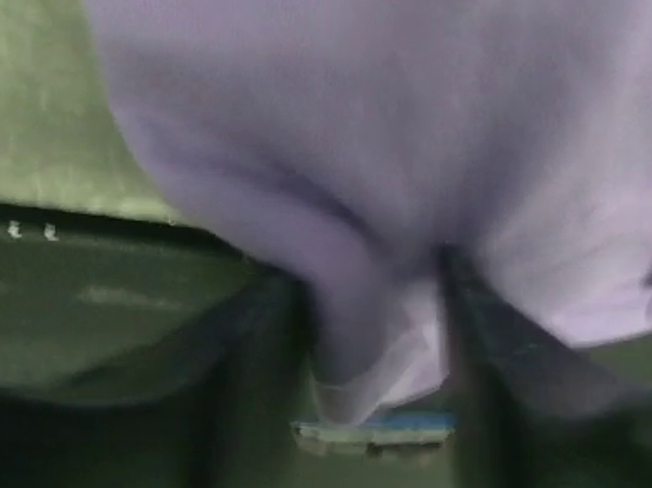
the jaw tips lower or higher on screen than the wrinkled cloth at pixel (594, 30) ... lower
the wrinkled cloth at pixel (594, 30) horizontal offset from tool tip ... right by 42 mm
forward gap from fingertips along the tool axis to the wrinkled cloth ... 19 mm
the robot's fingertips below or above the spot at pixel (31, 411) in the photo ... above
